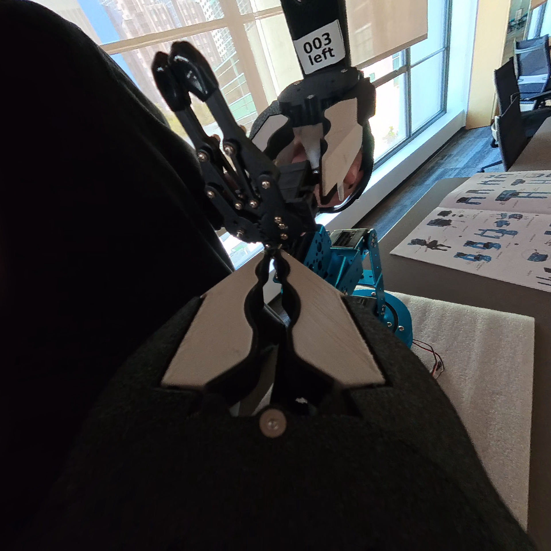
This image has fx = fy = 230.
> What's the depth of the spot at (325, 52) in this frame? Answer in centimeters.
20.1
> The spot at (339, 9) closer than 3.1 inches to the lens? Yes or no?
no
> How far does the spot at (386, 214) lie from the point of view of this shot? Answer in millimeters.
2693
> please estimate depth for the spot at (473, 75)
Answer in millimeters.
3427
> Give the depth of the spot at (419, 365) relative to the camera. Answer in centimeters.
6.8
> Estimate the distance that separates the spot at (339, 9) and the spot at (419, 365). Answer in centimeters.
25.1
